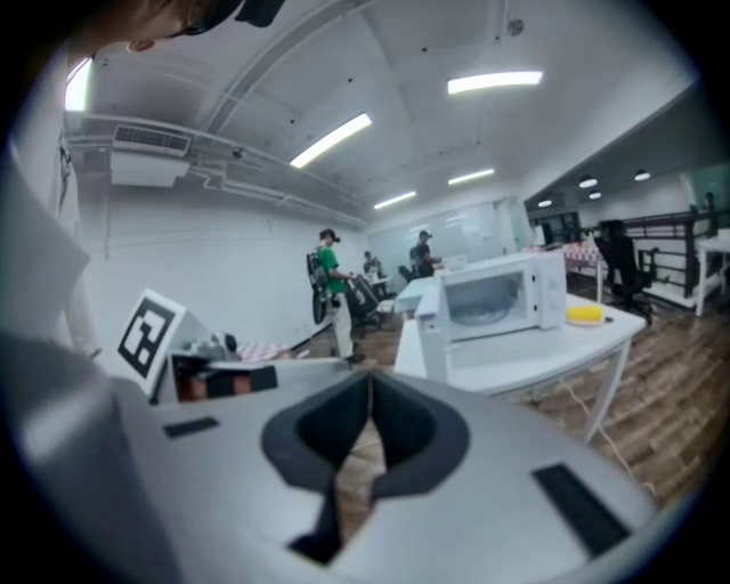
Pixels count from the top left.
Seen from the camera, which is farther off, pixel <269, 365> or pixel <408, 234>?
Pixel <408, 234>
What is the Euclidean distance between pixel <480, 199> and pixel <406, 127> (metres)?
3.20 meters
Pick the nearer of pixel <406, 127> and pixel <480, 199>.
Pixel <406, 127>
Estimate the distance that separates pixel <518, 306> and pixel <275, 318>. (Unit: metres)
3.17 meters
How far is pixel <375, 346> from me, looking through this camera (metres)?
2.42 meters
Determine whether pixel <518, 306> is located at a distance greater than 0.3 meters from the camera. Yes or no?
Yes
